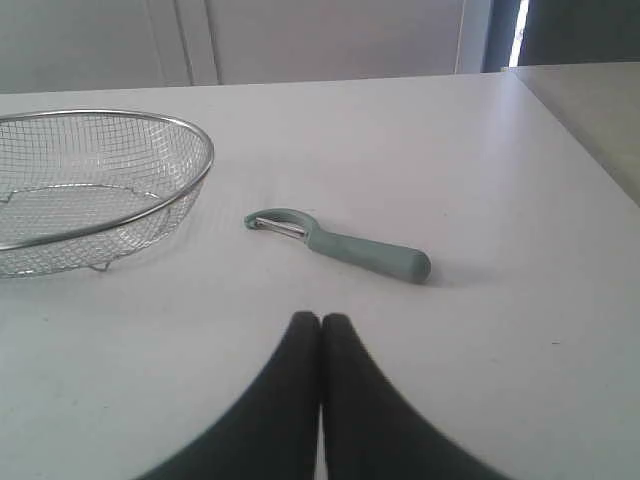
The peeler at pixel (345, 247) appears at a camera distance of 0.377 m.
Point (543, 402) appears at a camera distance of 0.283 m.
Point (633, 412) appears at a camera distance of 0.276 m.
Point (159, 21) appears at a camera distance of 0.975 m.
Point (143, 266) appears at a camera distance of 0.396 m.
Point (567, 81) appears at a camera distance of 0.687 m.
